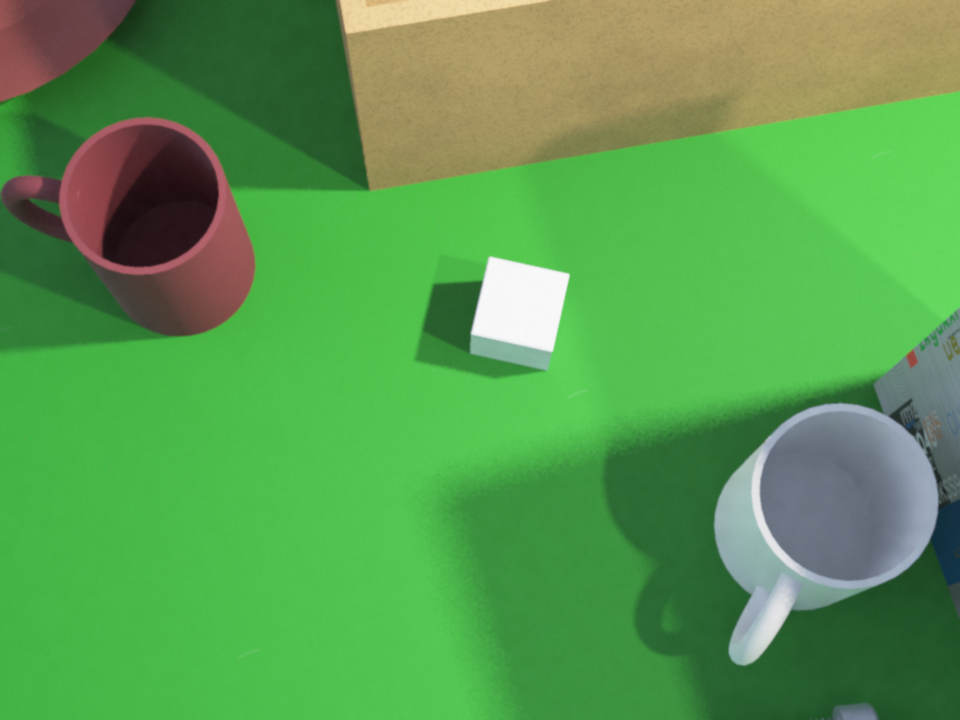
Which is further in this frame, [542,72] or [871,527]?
[871,527]

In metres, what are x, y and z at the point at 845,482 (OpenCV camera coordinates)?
(0.166, 0.056, 0.724)

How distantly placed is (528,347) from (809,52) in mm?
177

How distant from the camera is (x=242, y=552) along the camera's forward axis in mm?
716

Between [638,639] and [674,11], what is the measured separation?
27.4 cm

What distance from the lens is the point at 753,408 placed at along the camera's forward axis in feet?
2.413

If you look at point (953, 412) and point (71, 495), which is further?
point (71, 495)

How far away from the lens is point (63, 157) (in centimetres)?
76.0

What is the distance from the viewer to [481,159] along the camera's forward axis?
0.745m

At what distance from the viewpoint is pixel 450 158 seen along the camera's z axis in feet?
2.416

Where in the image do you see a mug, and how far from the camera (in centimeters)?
[822, 515], 72.0 centimeters

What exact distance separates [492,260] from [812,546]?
0.633ft

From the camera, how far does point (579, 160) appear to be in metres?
0.764

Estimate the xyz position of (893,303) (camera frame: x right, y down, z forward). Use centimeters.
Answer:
(19.4, -2.7, 74.9)

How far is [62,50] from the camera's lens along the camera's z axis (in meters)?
0.755

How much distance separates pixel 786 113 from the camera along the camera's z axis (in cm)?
76.1

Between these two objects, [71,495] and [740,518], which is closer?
[740,518]
